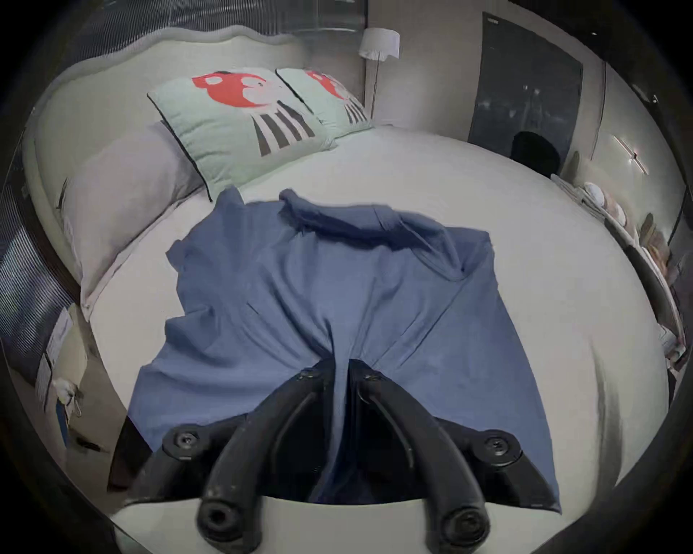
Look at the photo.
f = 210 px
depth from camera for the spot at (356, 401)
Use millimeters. Estimated at 78 millimeters.
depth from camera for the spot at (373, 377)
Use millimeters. Estimated at 85 millimeters.
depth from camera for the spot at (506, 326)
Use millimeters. Estimated at 153 millimeters.
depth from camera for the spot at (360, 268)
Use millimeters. Estimated at 194 millimeters.
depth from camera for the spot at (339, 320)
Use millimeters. Estimated at 155 millimeters.
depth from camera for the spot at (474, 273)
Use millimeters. Estimated at 186 millimeters.
